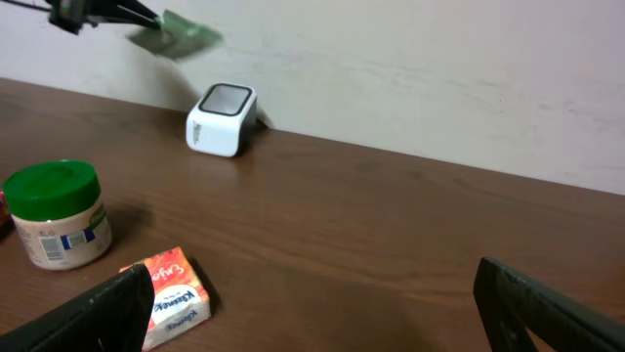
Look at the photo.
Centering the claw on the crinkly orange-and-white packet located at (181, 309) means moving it 0.097 m left and 0.119 m down.
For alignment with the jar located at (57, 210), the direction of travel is left.
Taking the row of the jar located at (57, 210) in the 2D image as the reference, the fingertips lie below it.
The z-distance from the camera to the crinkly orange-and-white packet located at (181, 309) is 0.236 m.
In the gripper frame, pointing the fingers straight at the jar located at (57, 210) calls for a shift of 0.205 m left and 0.061 m down.
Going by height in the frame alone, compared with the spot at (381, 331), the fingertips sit higher.
